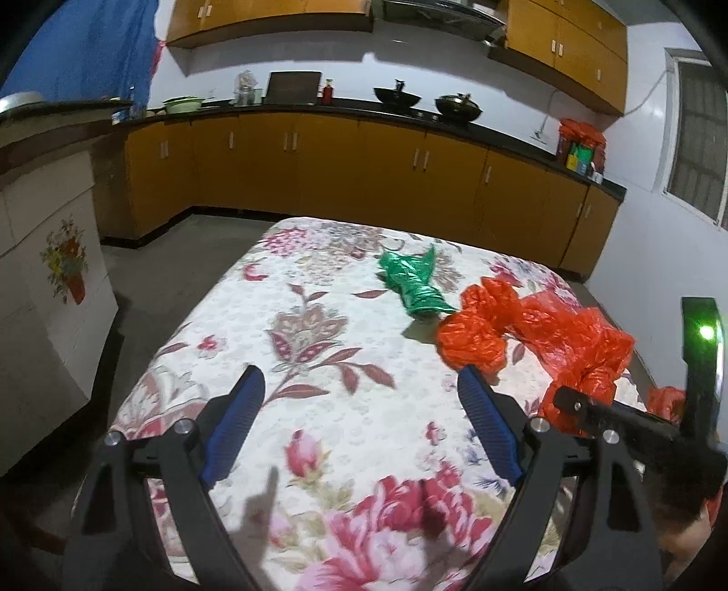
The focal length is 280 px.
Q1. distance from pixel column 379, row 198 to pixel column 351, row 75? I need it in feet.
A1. 3.4ft

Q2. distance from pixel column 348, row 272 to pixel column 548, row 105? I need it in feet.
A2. 7.8ft

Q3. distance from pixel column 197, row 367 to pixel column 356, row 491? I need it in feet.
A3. 0.5ft

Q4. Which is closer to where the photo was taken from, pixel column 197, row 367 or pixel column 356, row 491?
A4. pixel column 356, row 491

